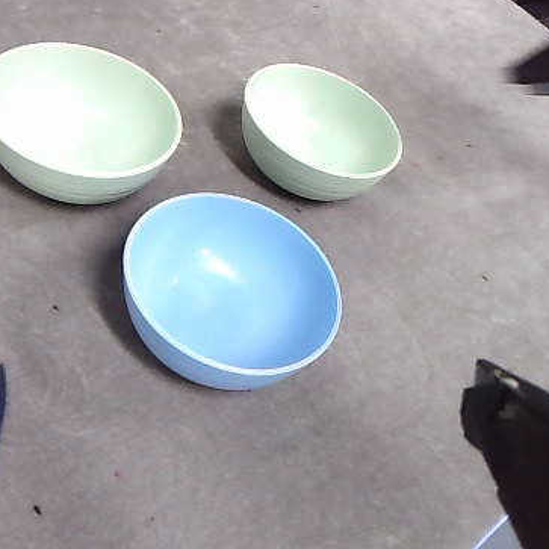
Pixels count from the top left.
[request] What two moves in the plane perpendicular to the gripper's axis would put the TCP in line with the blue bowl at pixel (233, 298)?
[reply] Shift 4 mm left and 123 mm down.
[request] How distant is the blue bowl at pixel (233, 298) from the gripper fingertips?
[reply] It's 331 mm.
